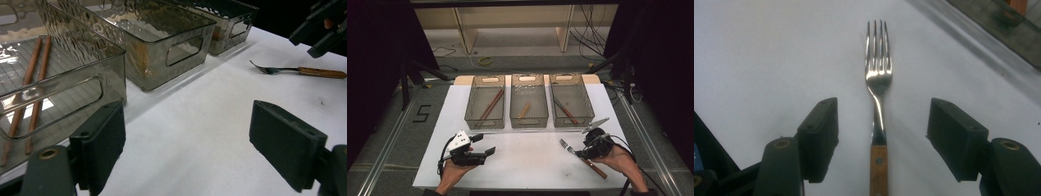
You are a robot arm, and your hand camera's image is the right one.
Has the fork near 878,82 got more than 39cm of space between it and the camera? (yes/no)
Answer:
no
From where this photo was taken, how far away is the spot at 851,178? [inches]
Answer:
5.9in
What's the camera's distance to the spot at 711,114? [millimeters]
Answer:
169mm
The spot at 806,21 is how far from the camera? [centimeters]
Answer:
17.7cm
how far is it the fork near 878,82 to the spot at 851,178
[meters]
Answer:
0.086m
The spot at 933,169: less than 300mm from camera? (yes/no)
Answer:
yes
